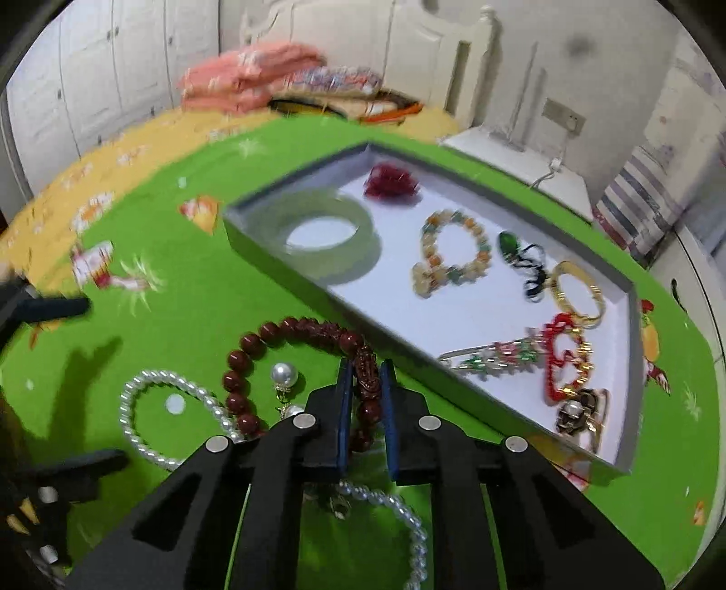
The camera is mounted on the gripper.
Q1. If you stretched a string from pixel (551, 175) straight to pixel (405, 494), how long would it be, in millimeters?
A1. 990 millimeters

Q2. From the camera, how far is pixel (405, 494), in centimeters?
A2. 10.3 centimeters

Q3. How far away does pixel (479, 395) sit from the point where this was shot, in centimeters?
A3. 10.6 centimeters

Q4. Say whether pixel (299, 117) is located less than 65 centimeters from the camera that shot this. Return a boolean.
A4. true

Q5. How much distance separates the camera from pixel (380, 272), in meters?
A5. 0.178 meters

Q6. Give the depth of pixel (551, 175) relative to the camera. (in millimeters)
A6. 709 millimeters

